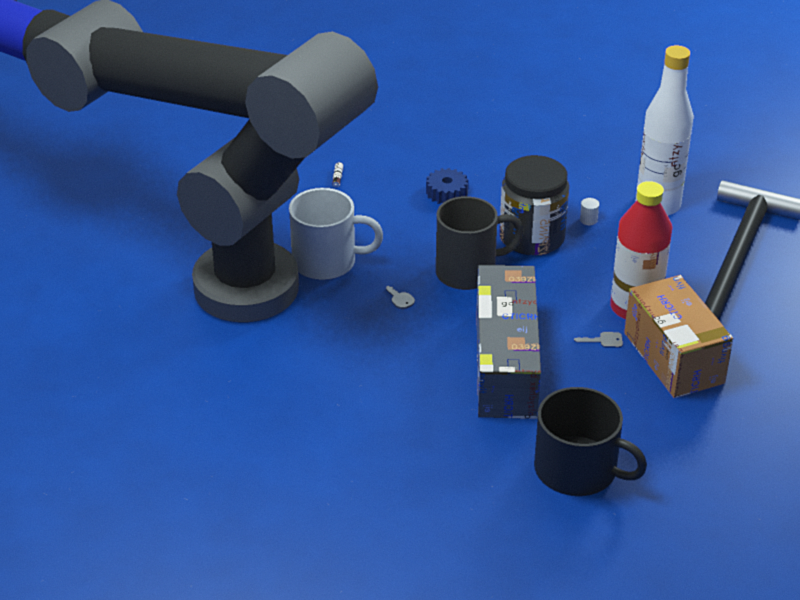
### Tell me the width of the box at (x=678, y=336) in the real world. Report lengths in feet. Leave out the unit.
0.3

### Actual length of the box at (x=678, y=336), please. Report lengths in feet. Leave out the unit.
0.5

